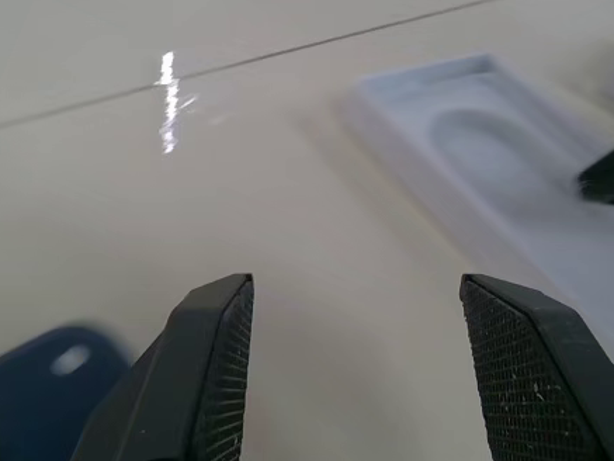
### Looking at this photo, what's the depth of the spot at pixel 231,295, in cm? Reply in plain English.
Looking through the camera, the spot at pixel 231,295 is about 8.5 centimeters away.

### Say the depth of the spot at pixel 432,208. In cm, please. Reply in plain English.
Along the camera's viewing axis, the spot at pixel 432,208 is 23.3 centimeters out.

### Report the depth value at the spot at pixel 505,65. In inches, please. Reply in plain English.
Relative to the camera, the spot at pixel 505,65 sits at a depth of 12.3 inches.

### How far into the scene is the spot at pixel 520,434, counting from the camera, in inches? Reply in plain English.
The spot at pixel 520,434 sits 2.9 inches from the camera.

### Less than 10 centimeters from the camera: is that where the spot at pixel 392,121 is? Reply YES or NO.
NO

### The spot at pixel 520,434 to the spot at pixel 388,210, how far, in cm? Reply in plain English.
Measured point to point, the spot at pixel 520,434 and the spot at pixel 388,210 are 15.4 centimeters apart.

